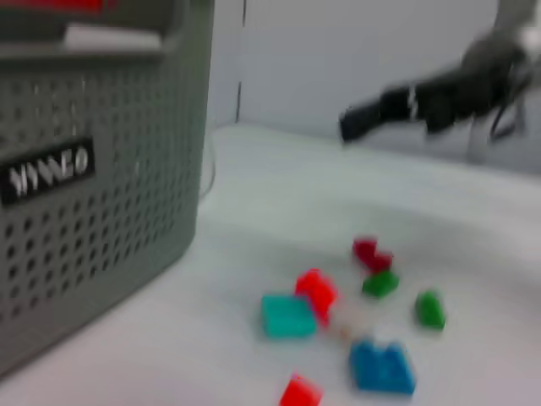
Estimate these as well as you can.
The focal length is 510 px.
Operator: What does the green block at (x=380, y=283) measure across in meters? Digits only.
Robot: 0.017
